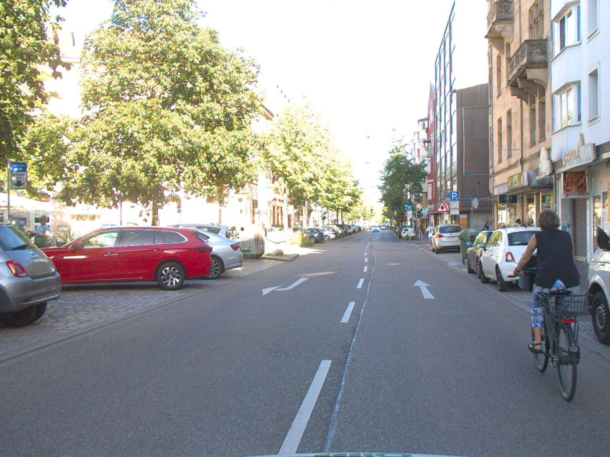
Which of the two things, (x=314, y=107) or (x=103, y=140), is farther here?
(x=314, y=107)

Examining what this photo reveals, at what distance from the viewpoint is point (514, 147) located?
3387 cm

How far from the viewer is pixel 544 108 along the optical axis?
92.6 ft

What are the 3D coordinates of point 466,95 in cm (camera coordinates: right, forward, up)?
(1586, 5964, 1239)

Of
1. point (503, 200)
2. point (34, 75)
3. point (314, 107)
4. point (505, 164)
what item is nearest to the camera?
point (34, 75)

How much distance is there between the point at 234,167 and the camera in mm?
23903

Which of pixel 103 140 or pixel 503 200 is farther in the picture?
pixel 503 200

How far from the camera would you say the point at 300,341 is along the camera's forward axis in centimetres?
839

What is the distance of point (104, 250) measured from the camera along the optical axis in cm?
1458

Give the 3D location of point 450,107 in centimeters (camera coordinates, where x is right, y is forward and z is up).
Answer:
(1563, 6566, 1246)

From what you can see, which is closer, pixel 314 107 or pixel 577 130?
pixel 577 130

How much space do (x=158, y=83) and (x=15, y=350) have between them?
18841 mm

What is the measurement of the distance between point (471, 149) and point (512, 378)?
55.9 m

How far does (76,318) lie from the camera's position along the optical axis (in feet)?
33.3

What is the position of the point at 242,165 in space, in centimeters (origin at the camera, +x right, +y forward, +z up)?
(-240, 2375, 232)

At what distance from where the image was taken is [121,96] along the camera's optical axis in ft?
77.1

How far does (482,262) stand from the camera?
684 inches

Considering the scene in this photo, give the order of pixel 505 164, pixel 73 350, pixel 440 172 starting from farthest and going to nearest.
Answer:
pixel 440 172 → pixel 505 164 → pixel 73 350

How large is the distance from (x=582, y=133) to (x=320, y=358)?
49.3ft

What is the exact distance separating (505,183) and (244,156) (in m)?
18.0

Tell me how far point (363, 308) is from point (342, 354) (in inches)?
182

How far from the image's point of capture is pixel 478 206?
58.9 meters

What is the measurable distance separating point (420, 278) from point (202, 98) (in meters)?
11.5
